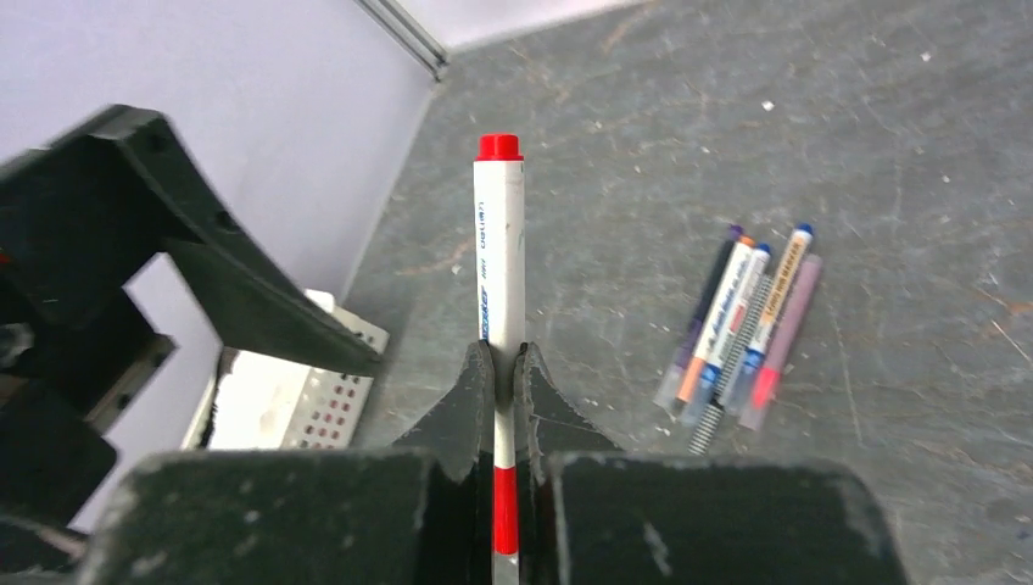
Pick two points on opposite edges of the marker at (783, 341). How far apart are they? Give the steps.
Actual span ≈ 11.8 cm
Opposite edges: (749, 427), (818, 256)
Apparent span = √((818 − 749)² + (427 − 256)²) = 184 px
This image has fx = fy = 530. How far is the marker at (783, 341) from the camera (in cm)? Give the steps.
Depth = focal length × actual span ÷ apparent span = 530 × 11.8 ÷ 184 = 34.0 cm
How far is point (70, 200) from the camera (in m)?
0.160
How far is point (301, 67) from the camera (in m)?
0.675
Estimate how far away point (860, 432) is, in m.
0.294
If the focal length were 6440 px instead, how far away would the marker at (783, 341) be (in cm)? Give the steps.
Depth = focal length × actual span ÷ apparent span = 6440 × 11.8 ÷ 184 = 413.0 cm
